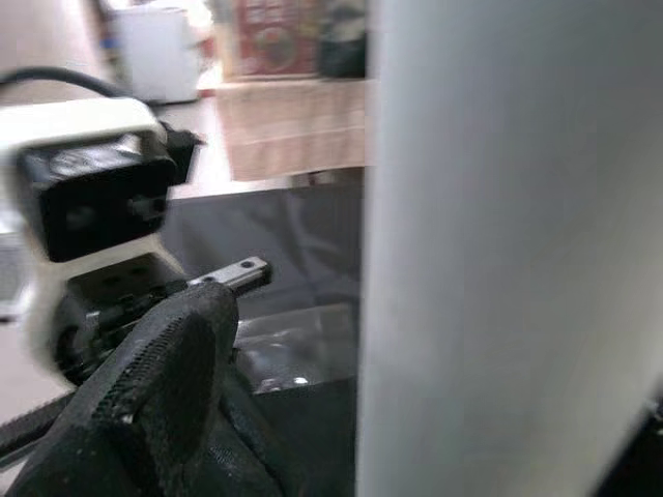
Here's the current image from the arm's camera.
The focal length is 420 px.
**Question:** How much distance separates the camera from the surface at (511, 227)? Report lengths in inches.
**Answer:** 1.7in

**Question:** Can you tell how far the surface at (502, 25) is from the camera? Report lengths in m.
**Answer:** 0.056m

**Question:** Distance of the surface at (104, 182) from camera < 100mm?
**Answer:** no

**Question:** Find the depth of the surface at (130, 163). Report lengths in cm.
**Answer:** 12.8cm

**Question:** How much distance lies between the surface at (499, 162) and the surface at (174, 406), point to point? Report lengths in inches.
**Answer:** 2.5in

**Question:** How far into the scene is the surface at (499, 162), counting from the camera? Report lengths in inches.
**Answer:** 2.4in

